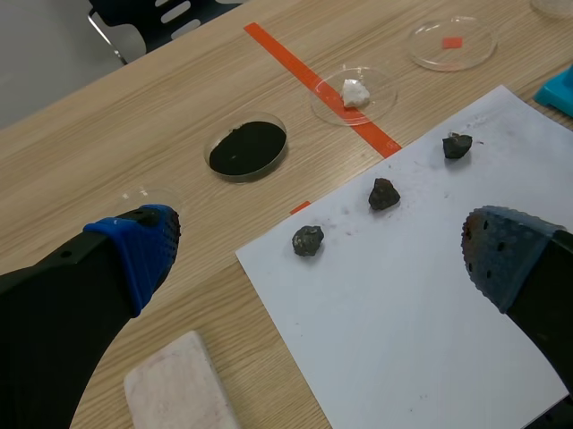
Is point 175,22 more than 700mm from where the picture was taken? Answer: yes
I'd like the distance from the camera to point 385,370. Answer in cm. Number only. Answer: 23.3
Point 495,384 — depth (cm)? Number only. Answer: 21.6
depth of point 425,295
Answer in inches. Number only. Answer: 10.0
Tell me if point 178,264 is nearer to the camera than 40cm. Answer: yes
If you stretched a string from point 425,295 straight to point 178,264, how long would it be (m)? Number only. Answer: 0.206
